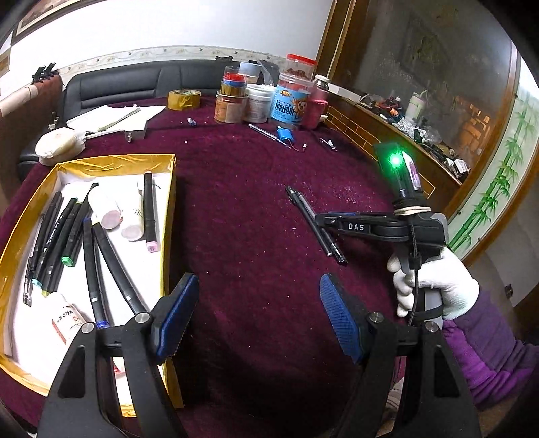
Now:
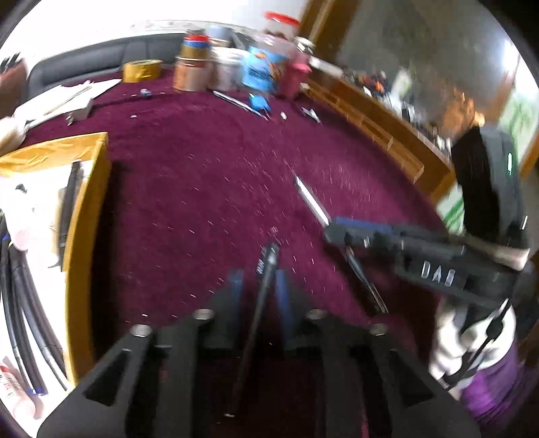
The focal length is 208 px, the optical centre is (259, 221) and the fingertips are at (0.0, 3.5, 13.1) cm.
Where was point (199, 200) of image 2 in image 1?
[244, 207]
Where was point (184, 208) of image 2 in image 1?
[234, 211]
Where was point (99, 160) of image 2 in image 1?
[173, 173]
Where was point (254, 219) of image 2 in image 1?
[281, 221]
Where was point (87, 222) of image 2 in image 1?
[169, 215]
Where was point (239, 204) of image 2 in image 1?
[270, 211]
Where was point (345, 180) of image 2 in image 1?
[352, 197]
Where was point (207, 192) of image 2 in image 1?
[248, 202]
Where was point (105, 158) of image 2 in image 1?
[174, 173]
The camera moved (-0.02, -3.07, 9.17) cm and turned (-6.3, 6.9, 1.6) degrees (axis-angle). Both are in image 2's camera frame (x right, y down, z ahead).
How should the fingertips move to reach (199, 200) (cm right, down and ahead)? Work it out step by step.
Same point in image 1: (244, 207)
Lens distortion: too large to triangulate
Depth ≈ 19.4 cm
Right of the camera ≈ -5.8 cm
Down from the camera ≈ -2.0 cm
Offset = (right, down, depth) − fingertips = (-5.8, -2.0, 19.4) − (0.0, 3.5, 13.1) = (-5.8, -5.5, 6.3) cm
Would closing now pinch that exact spot? no
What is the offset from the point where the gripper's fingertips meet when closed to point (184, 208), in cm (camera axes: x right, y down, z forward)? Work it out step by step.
Same point in image 1: (234, 211)
Lens distortion: too large to triangulate
Depth ≈ 18.3 cm
Right of the camera ≈ -6.9 cm
Down from the camera ≈ -1.2 cm
Offset = (right, down, depth) − fingertips = (-6.9, -1.2, 18.3) − (0.0, 3.5, 13.1) = (-6.9, -4.7, 5.2) cm
Would closing now pinch that exact spot? no
